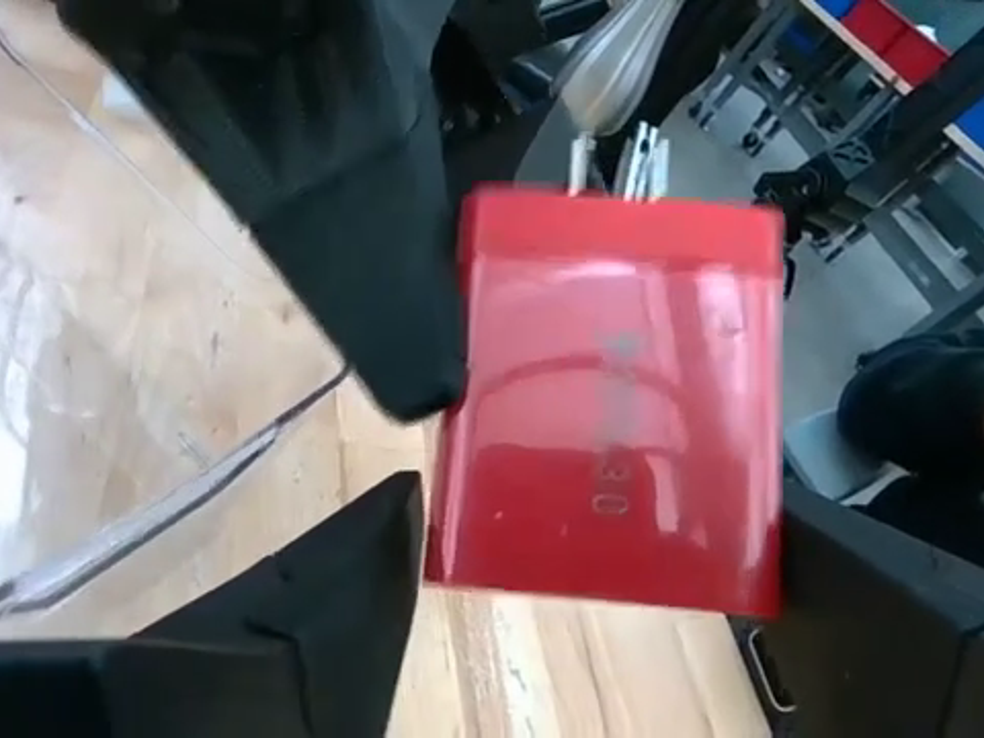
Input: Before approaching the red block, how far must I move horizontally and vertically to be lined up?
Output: Move 0.4 cm to the right and 2.0 cm up.
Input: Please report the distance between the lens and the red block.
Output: I'd estimate 9.4 cm.
